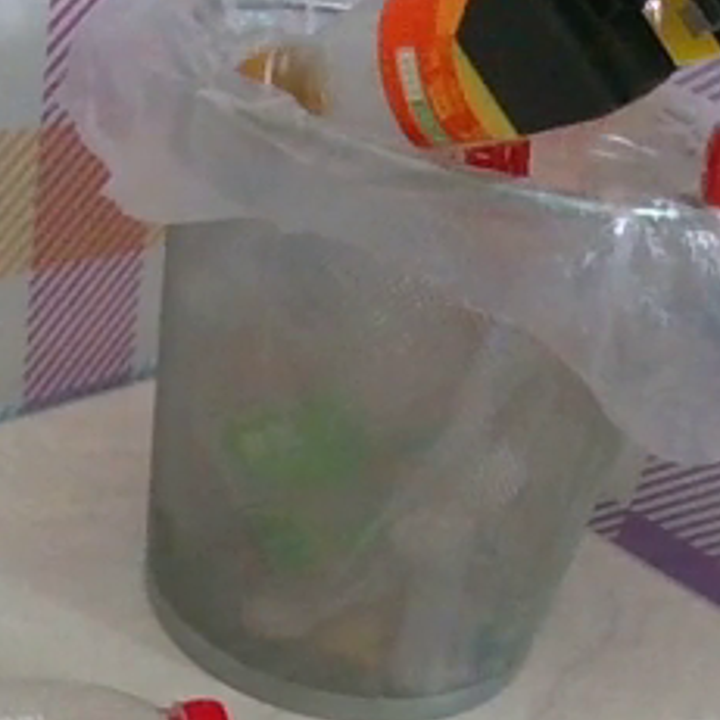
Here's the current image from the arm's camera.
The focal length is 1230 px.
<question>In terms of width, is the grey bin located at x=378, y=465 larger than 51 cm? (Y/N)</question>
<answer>N</answer>
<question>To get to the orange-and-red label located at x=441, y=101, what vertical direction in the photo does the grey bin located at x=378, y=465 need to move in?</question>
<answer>up</answer>
